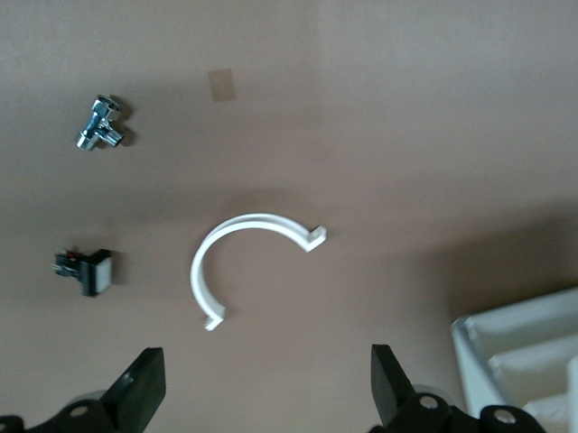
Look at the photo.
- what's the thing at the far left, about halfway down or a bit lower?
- It's a small black part with a pale grey block-like end, maybe a connector or switch.
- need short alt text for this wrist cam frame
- Gripper above small parts on a plain surface
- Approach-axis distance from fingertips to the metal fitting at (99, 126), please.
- 0.199 metres
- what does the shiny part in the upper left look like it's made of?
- It looks like chrome-plated or polished metal.
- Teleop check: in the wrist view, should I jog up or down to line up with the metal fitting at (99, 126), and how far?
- up 0.140 metres
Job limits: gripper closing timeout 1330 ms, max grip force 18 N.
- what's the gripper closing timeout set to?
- The gripper closing timeout is 1330 ms.
